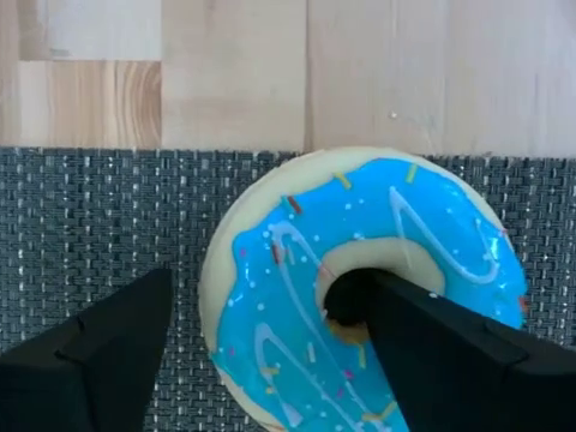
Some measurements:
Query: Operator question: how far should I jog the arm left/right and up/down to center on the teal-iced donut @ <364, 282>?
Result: 0.9 inches to the right, then 0.2 inches up
